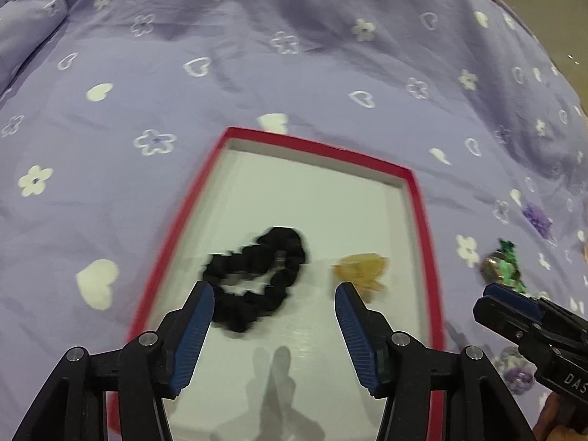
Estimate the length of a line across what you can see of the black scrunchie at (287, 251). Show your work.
True size ≈ 5.2 cm
Edges: (242, 247), (272, 313)
Apparent size = √((272 - 242)² + (313 - 247)²) = 72 px
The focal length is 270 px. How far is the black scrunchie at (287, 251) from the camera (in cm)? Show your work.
Distance = focal length × true size / apparent size = 270 × 5.2 / 72 = 19.5 cm
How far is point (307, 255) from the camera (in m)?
0.20
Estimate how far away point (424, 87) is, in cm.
38.4
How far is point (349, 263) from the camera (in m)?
0.19
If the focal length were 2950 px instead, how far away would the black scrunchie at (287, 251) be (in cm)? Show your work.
Distance = focal length × true size / apparent size = 2950 × 5.2 / 72 = 213.1 cm
